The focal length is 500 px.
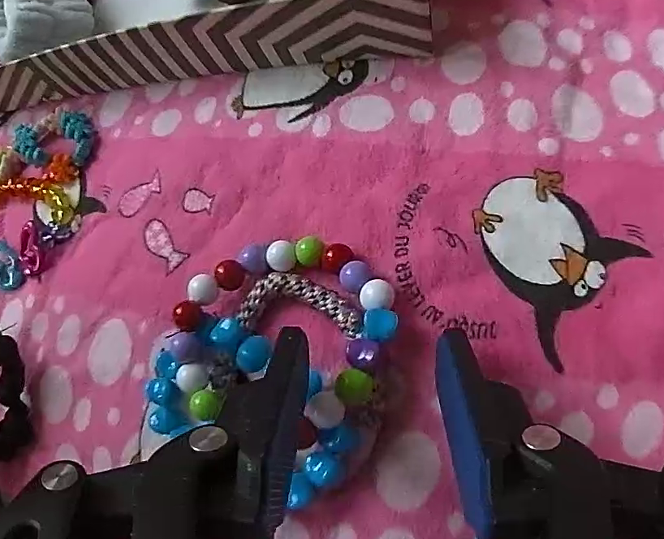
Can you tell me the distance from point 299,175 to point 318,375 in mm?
67

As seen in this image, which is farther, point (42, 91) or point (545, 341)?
point (42, 91)

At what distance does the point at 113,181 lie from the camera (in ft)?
0.618

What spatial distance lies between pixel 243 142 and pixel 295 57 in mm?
38

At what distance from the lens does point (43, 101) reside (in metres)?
0.218

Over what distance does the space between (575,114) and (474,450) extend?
0.398ft

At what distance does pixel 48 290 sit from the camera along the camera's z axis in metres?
0.181

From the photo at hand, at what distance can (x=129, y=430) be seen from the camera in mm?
152

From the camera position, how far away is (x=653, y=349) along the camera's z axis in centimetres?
11.8

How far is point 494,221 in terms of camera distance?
143 millimetres

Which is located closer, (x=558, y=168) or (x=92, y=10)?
(x=558, y=168)

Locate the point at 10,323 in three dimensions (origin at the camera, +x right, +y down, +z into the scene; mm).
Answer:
(-137, 26, 182)

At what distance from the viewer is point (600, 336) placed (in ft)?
0.406

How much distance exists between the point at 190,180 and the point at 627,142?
15.4 cm

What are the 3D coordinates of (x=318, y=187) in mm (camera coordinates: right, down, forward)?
(-4, -27, 163)

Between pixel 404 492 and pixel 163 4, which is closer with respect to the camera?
pixel 404 492

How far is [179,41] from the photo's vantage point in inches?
6.69
